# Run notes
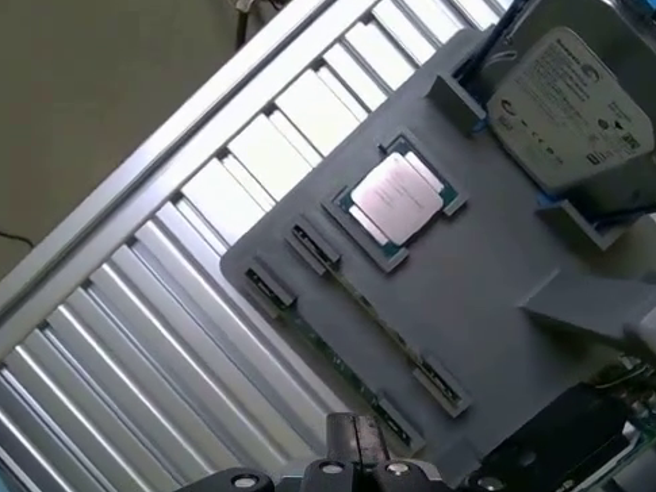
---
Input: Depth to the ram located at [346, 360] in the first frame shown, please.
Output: approximately 0.320 m
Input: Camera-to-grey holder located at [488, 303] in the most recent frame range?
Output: approximately 0.317 m
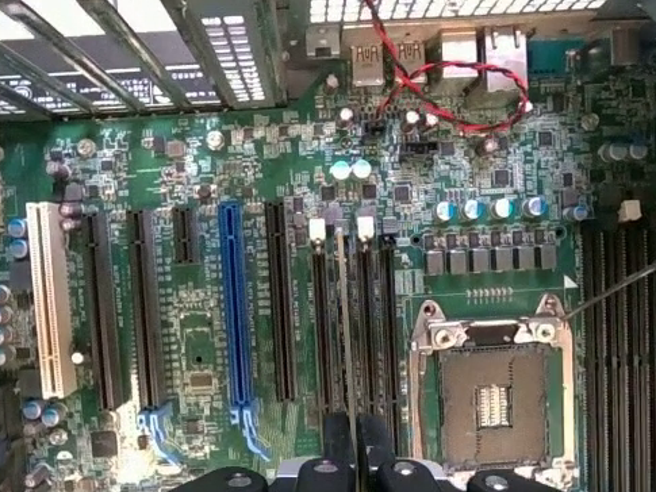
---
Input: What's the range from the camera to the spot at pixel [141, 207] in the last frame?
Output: approximately 0.242 m
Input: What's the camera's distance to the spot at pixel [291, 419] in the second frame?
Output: approximately 0.244 m
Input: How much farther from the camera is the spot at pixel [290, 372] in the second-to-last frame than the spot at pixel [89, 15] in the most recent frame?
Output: 0.182 m
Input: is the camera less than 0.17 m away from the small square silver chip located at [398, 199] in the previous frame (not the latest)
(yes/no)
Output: no
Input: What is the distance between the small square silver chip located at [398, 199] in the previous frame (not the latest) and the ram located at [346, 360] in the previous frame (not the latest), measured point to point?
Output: approximately 0.101 m
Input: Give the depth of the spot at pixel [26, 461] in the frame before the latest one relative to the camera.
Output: approximately 0.333 m
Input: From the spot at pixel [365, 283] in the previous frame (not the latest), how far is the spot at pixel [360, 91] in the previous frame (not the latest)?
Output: approximately 0.116 m
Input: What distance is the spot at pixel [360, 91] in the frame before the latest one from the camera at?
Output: approximately 0.330 m
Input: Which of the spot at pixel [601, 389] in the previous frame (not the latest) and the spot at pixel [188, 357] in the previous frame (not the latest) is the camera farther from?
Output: the spot at pixel [188, 357] in the previous frame (not the latest)
